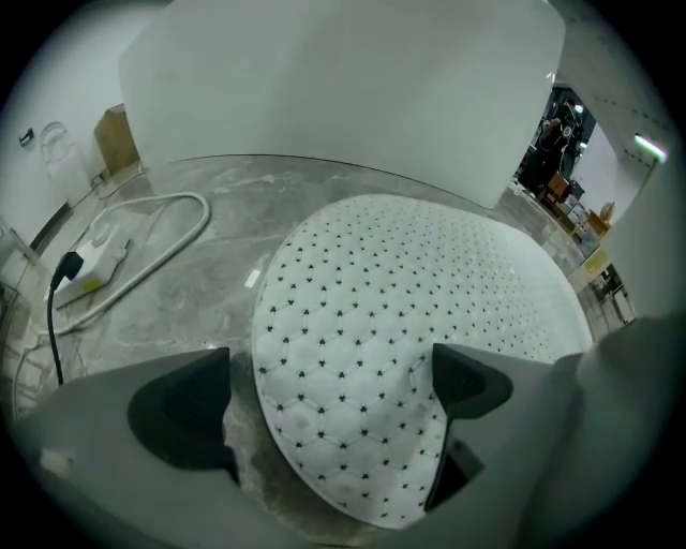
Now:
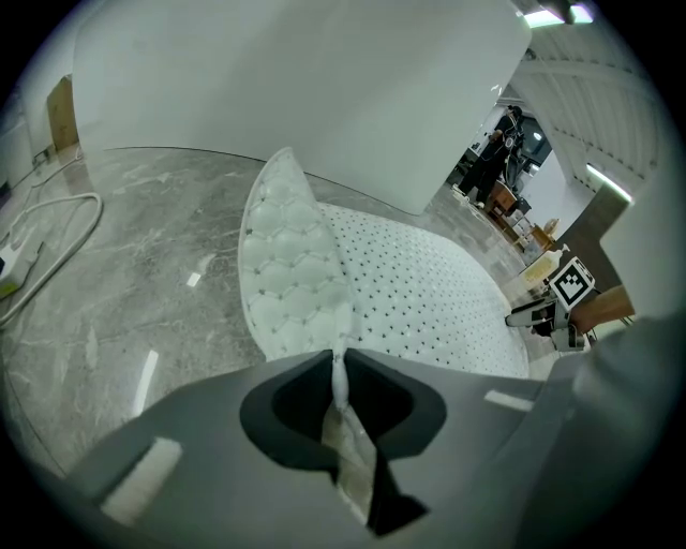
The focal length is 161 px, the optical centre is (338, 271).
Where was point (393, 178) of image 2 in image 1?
[472, 176]
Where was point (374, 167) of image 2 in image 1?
[455, 167]
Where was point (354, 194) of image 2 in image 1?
[440, 192]
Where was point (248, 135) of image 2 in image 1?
[337, 141]
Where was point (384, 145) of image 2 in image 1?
[463, 147]
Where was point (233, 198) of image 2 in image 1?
[356, 198]
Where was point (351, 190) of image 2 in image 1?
[435, 188]
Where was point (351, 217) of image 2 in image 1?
[451, 213]
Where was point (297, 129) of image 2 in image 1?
[386, 134]
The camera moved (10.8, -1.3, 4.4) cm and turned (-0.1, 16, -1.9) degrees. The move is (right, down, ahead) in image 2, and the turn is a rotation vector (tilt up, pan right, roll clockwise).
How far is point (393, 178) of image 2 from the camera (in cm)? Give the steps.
Match in image 1: (472, 176)
Lens distortion: too large to triangulate
Depth by eye ≈ 30.6 cm
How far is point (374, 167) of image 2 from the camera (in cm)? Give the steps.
Match in image 1: (455, 167)
Lens distortion: too large to triangulate
Depth by eye ≈ 29.4 cm
